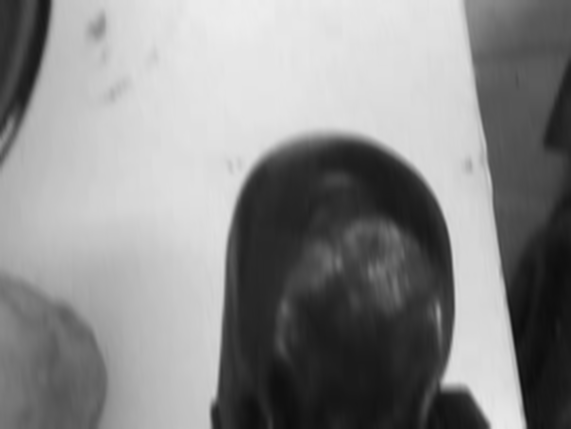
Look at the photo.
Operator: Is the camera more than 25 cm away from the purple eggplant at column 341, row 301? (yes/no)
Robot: no
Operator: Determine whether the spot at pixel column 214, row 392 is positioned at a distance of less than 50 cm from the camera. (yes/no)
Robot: yes
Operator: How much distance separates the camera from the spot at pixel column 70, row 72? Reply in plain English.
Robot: It's about 37.8 cm away.
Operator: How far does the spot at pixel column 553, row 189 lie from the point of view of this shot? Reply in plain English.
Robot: It's roughly 93.4 cm from the lens.
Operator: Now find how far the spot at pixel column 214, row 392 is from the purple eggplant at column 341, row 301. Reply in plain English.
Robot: It's about 17.1 cm.
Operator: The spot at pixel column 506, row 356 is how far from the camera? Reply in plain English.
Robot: 36.5 cm, roughly.
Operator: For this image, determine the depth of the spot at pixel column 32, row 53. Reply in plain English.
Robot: The spot at pixel column 32, row 53 sits about 35.4 cm away.
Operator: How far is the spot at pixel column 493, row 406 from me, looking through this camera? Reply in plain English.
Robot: I'd estimate 36.1 cm.
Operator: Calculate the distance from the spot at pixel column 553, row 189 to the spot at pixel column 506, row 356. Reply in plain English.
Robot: I'd say 58.6 cm.
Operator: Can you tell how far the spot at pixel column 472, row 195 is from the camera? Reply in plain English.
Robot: Close to 37.3 cm.
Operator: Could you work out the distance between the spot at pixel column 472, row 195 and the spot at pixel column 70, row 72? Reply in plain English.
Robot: I get 12.2 cm.
